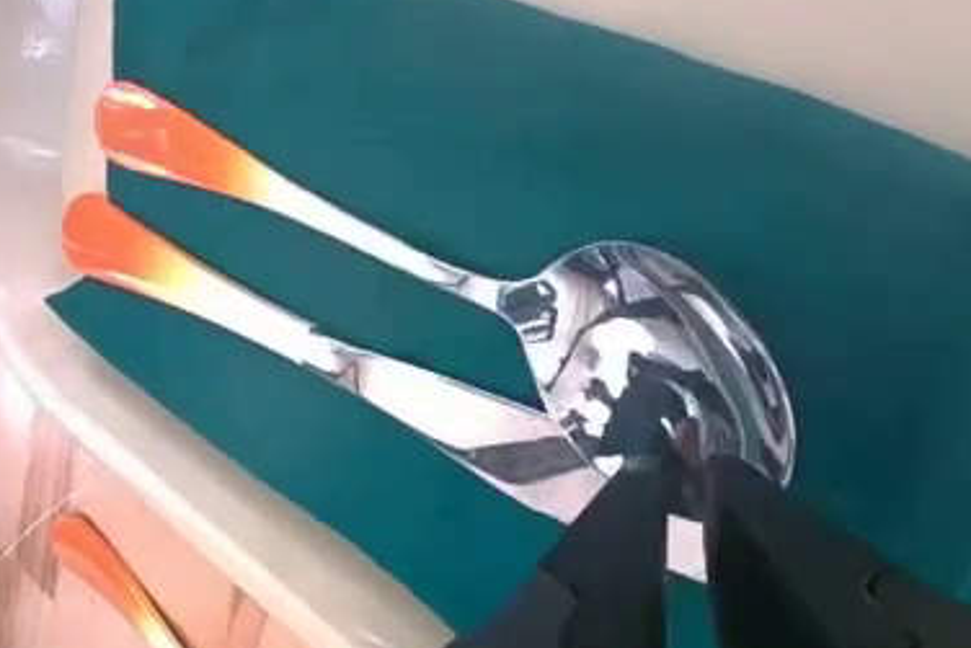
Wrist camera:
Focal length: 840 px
Query: Compute the distance along the gripper's forward axis from the finger tips to the spoon located at (x=652, y=367). Give it in mm.
Result: 37 millimetres
Query: alignment move for the spoon located at (x=652, y=367), in mm?
Result: 1 millimetre left / 5 millimetres up
